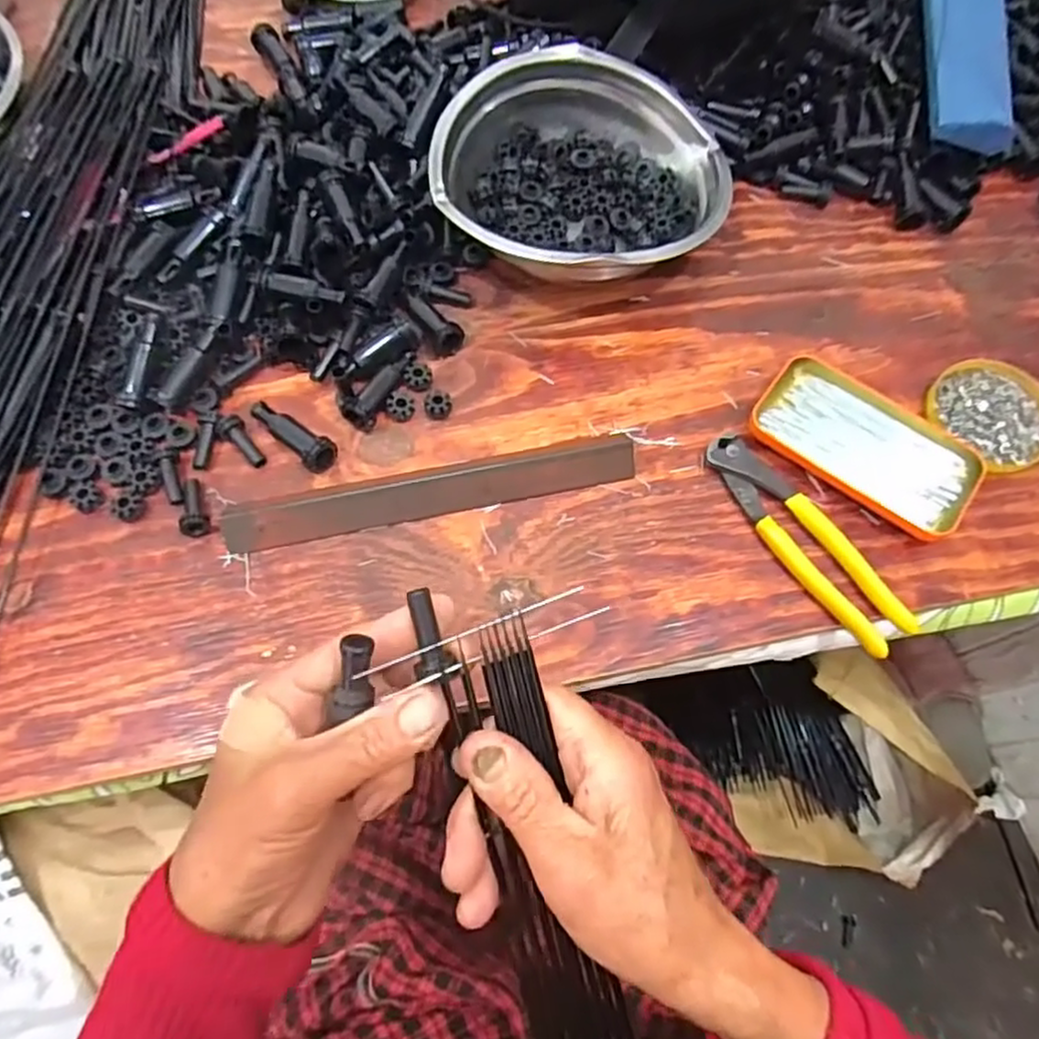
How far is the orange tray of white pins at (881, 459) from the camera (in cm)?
46.3
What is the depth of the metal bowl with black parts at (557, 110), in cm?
51.2
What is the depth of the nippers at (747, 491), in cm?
44.0
